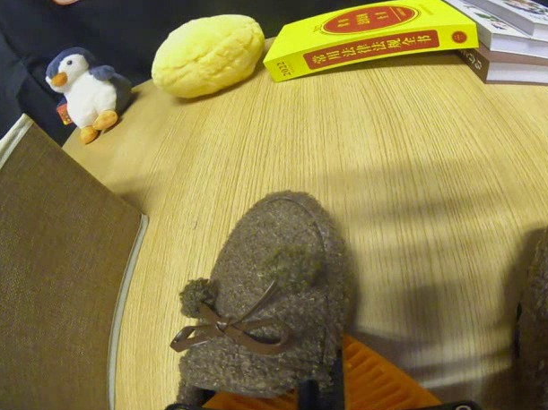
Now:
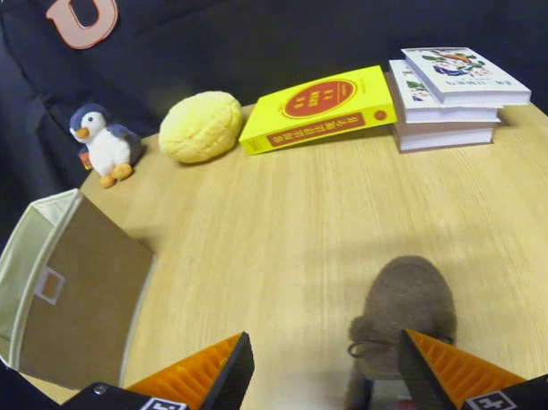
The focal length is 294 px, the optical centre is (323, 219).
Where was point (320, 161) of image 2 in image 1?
[382, 85]
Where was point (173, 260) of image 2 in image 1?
[169, 224]
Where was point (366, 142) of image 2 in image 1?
[437, 69]
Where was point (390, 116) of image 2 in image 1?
[471, 40]
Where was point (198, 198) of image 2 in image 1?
[204, 136]
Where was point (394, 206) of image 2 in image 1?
[503, 142]
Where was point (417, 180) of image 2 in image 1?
[518, 114]
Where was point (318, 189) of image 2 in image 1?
[390, 116]
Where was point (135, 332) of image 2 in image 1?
[117, 338]
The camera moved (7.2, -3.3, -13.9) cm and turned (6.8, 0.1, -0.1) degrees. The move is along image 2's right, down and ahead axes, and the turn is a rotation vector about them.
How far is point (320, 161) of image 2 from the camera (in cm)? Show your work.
Match in image 1: (382, 85)
Lens distortion: too large to triangulate
Estimated depth ≈ 45.5 cm
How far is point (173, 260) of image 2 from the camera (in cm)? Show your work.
Match in image 1: (169, 224)
Lens distortion: too large to triangulate
Estimated depth ≈ 39.3 cm
